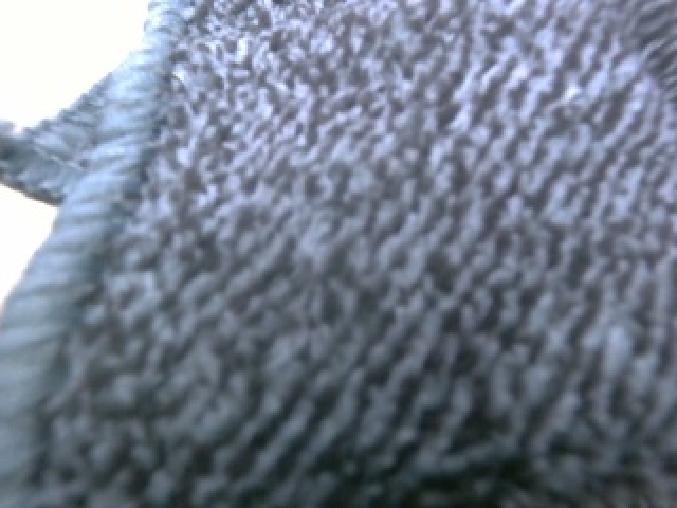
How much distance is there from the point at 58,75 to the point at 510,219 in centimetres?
16.8

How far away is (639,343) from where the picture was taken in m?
0.05

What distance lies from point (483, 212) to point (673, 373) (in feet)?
0.08

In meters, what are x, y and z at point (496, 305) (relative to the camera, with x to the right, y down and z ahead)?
(0.017, 0.006, 0.048)

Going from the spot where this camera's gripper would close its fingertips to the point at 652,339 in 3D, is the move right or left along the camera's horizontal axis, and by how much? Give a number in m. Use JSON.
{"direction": "right", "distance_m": 0.017}

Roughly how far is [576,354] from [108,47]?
0.18 meters

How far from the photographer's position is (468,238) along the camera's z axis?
50 millimetres

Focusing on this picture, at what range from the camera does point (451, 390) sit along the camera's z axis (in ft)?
0.15

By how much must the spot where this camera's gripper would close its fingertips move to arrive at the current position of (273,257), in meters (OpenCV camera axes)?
(-0.022, -0.007, -0.063)

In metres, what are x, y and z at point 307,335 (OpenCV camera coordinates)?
(-0.003, 0.008, 0.048)

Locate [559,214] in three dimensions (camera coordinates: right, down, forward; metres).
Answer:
(0.025, -0.004, 0.051)

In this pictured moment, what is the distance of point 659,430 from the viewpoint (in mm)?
44

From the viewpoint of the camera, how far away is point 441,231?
0.165 feet

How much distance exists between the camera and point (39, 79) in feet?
0.52

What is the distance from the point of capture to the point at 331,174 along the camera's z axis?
53 mm

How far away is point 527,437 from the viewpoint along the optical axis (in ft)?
0.15

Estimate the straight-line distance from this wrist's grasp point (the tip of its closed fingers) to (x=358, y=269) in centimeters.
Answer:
6.5

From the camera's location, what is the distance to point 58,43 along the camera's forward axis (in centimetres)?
16.8
